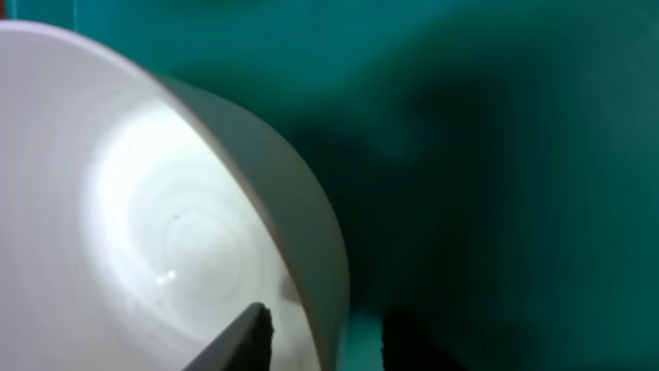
Query: Estimate the camera's range to pixel (214,83). Use millimeters.
Result: 117 millimetres
Query: Estimate the camera's range to pixel (461,1). Use millimeters.
Result: 85 millimetres
Query: Estimate the camera's range to pixel (147,344). Use millimeters.
Result: 119 millimetres
Query: Estimate the camera's range to pixel (552,29). Use millimeters.
Result: 80 millimetres
